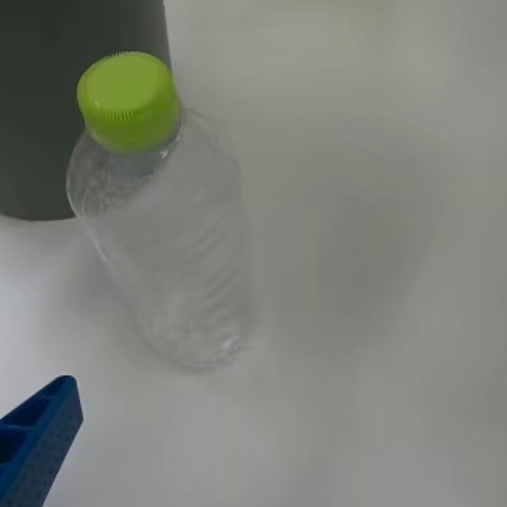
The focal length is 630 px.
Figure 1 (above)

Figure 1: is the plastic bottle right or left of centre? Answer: left
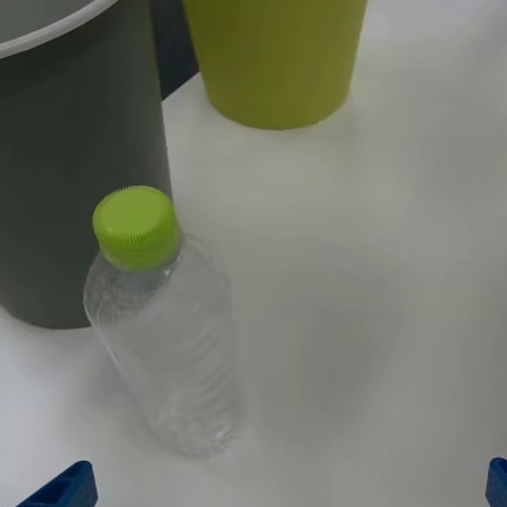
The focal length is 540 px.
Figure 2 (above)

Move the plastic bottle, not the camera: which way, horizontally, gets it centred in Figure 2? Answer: right
